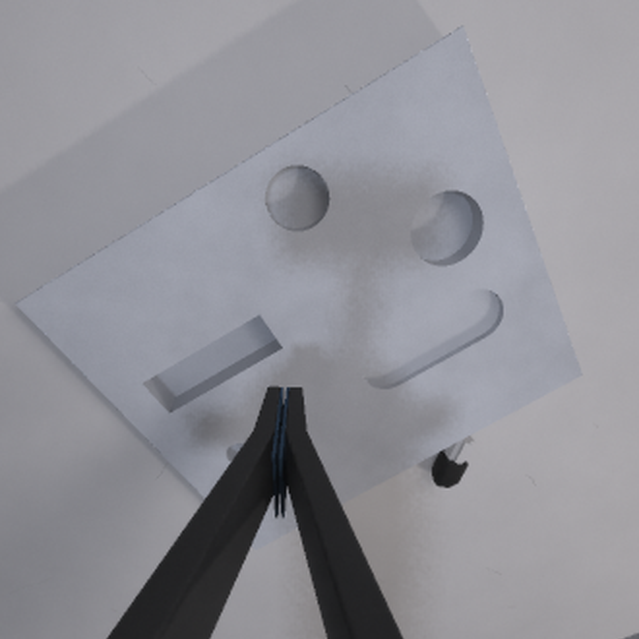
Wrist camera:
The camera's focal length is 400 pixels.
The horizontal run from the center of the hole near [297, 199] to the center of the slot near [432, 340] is 0.09 m.
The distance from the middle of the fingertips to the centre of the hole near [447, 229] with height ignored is 0.09 m.
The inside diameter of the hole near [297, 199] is 0.03 m.
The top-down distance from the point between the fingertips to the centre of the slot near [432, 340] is 0.07 m.
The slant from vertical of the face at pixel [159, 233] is 90°.
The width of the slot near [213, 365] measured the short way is 0.02 m.
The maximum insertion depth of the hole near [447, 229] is 0.01 m.
